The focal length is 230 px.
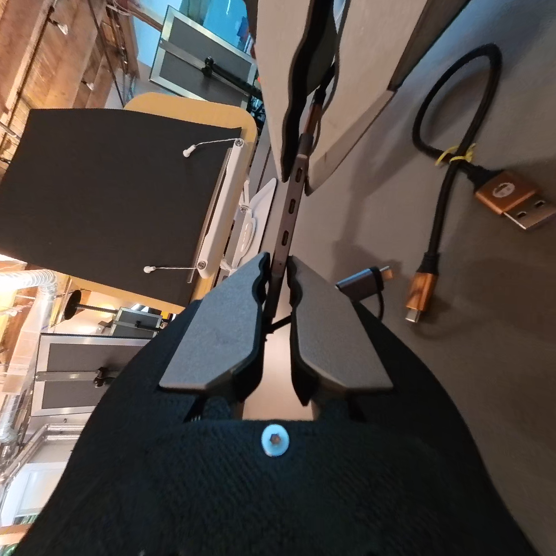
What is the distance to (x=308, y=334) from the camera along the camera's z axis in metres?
0.080

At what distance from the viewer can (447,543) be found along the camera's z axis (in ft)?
0.124

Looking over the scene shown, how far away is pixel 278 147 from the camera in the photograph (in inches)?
5.01

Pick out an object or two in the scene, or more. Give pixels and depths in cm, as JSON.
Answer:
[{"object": "table", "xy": [451, 376], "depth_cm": 10.9}, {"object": "slim grey hub", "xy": [290, 207], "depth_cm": 13.0}]

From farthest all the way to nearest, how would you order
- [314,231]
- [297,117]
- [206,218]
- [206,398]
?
1. [206,218]
2. [314,231]
3. [297,117]
4. [206,398]

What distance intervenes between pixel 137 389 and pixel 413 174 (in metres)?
0.193

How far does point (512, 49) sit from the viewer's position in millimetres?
125

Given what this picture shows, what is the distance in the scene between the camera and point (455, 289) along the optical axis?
11.8 cm

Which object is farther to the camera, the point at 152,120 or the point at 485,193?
the point at 152,120

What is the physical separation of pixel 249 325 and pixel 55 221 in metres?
0.481

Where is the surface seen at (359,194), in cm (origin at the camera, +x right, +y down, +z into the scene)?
(7.3, -7.4, 20.7)

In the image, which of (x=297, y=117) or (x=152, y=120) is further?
(x=152, y=120)

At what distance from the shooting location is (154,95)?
39.3 cm

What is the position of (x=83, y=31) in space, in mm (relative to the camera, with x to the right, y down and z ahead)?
(-3337, -4228, 4009)

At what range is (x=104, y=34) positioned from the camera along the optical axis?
477.9 centimetres

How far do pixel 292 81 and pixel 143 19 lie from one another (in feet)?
22.981

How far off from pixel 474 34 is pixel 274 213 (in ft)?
0.944

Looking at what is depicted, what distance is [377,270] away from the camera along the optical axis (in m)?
0.129
